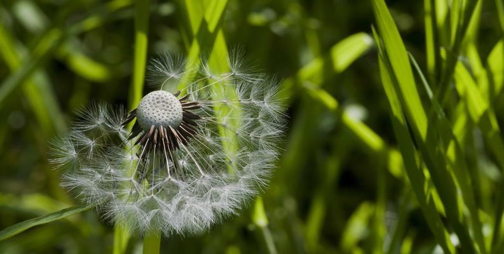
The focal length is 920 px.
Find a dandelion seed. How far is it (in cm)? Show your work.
Pixel: (177, 149)
Edge pixels: (63, 185), (284, 113)
Span in the image = √((284 - 63)² + (185 - 113)²) = 232 px
Actual span ≈ 4.5 cm
Depth = focal length · actual span / span in the image = 920 · 4.5 / 232 = 17.8 cm
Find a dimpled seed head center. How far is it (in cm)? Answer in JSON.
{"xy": [159, 110], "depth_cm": 16.5}
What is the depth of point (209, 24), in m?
0.19
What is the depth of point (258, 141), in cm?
18.4
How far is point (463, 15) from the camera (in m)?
0.19
